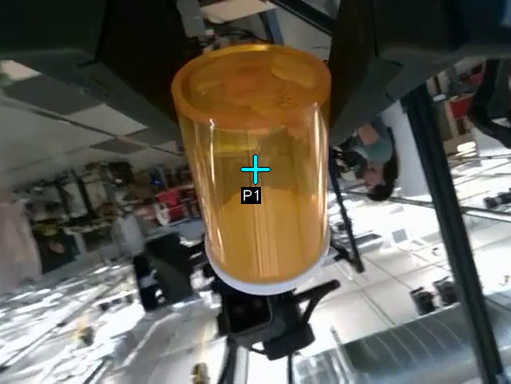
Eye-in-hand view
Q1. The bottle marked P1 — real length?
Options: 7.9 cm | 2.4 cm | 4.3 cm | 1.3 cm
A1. 7.9 cm

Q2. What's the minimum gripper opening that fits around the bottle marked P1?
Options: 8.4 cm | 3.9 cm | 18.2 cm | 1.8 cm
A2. 3.9 cm

